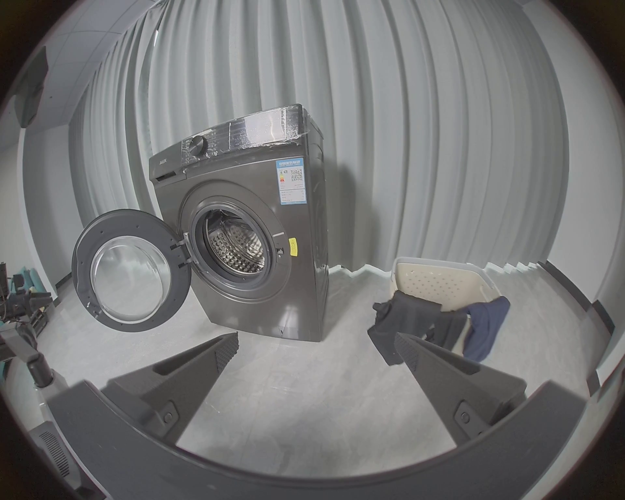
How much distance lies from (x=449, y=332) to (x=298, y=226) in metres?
0.521

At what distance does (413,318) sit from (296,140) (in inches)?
20.91

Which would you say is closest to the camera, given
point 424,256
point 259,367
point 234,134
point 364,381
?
point 234,134

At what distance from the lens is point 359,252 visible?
1.059 metres

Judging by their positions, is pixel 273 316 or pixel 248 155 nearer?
pixel 248 155

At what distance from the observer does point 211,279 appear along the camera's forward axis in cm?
61.3

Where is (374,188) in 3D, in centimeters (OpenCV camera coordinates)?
(36.7, -36.0, 93.9)

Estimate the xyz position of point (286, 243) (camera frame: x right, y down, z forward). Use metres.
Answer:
(-0.073, -0.017, 0.479)

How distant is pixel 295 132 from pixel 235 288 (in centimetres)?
54.8

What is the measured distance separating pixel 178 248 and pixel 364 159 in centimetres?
95.0

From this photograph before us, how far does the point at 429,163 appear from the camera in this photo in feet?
2.417

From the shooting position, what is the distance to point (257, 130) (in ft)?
1.114

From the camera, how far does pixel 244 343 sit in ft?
2.294

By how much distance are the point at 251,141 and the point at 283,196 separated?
15.8 cm

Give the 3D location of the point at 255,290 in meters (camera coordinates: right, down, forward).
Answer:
(-0.204, 0.146, 0.584)

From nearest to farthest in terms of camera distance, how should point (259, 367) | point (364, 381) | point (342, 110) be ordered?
point (364, 381) < point (259, 367) < point (342, 110)

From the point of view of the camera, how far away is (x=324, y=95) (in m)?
0.694

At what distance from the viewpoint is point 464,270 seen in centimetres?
52.9

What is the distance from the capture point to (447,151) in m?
0.725

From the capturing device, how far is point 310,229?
44.4cm

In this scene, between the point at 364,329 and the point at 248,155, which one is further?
the point at 364,329

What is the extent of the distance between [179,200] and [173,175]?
8.4 centimetres

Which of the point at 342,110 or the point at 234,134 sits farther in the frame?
the point at 342,110
